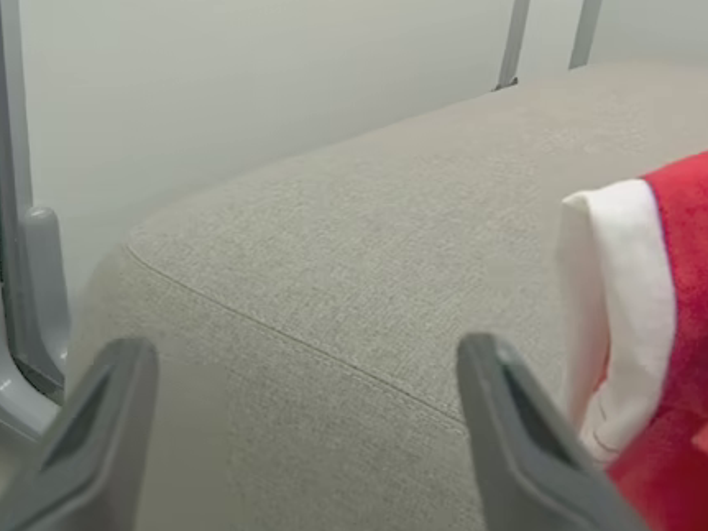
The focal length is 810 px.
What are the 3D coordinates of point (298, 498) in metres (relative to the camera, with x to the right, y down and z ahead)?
(-0.030, 0.127, 0.426)

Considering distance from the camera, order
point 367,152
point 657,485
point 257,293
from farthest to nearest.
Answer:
point 367,152
point 257,293
point 657,485

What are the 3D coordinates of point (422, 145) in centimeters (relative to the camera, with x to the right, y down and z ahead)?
(5.7, -9.9, 67.0)

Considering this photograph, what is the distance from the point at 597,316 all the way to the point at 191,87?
78.8cm

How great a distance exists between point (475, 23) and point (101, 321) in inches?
42.07

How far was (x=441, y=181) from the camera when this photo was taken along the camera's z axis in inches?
23.05

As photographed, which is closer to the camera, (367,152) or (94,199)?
(367,152)

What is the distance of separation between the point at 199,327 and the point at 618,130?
0.44 m

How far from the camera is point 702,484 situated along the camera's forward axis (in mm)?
184

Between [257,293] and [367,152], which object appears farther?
[367,152]

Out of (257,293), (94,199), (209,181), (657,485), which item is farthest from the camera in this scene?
(209,181)

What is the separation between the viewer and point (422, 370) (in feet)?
1.33

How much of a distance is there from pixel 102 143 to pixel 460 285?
515mm

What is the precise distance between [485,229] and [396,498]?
0.20m

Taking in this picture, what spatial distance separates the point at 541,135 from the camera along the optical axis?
0.69 metres

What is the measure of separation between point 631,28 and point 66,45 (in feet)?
3.45

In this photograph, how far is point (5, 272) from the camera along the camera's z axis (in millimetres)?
795

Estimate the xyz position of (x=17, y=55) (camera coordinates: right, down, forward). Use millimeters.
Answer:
(-302, -189, 715)

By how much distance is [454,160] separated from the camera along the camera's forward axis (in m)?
0.63

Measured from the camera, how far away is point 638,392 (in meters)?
0.18

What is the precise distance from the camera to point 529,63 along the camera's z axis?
5.242 ft

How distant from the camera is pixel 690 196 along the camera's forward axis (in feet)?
0.58
